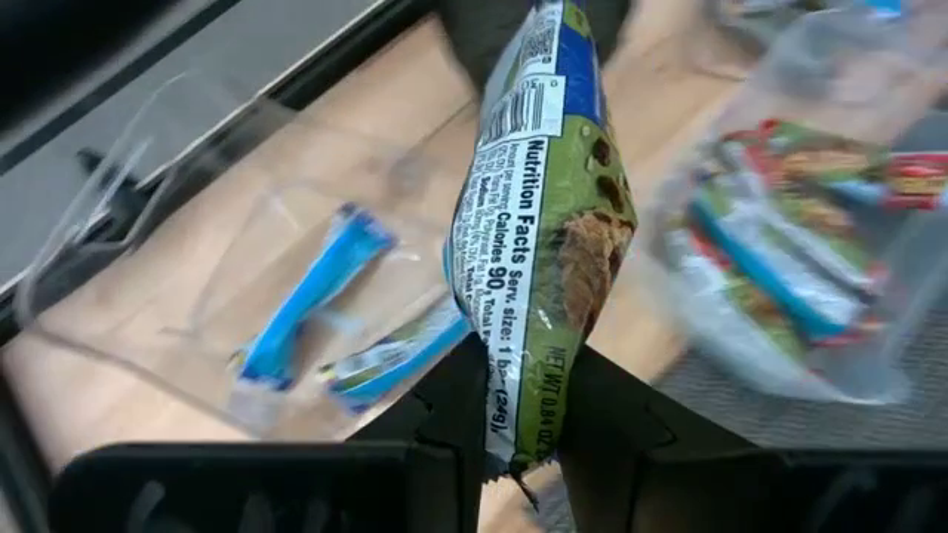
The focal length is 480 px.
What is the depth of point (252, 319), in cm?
33.9
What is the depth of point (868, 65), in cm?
34.9
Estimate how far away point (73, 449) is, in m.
0.324
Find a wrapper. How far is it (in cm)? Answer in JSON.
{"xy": [544, 213], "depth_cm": 9.3}
